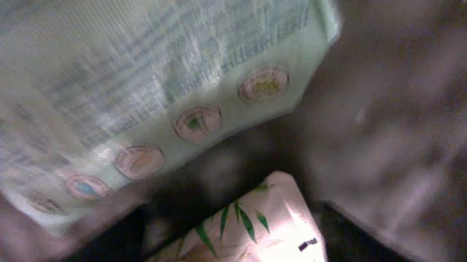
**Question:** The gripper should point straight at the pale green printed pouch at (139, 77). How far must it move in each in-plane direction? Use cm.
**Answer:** Left: 2.0 centimeters, up: 6.0 centimeters.

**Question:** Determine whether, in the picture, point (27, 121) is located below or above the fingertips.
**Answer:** Above.

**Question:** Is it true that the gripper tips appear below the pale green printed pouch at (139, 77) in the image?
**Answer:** Yes.

